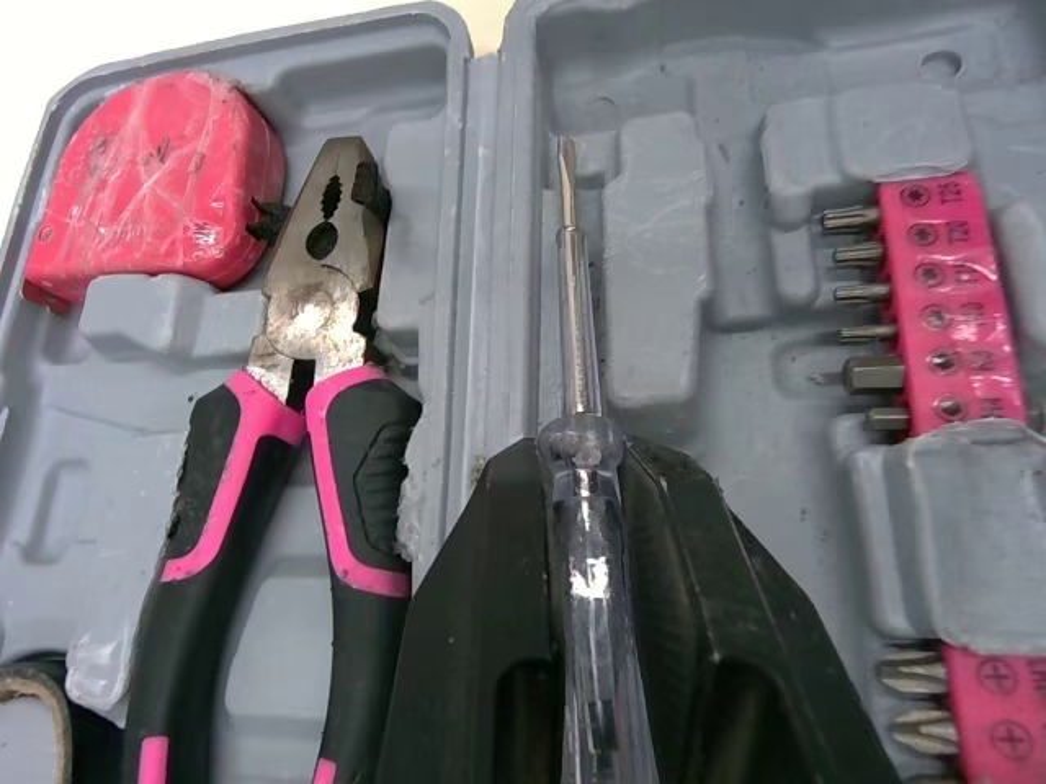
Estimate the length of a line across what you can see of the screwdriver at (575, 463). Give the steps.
Actual span ≈ 1.0 cm
Edge pixels: (544, 466), (619, 460)
Apparent span = sqrt((619 - 544)^2 + (466 - 460)^2) = 75 px
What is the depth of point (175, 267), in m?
0.144
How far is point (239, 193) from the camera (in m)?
0.146
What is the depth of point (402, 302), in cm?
12.8
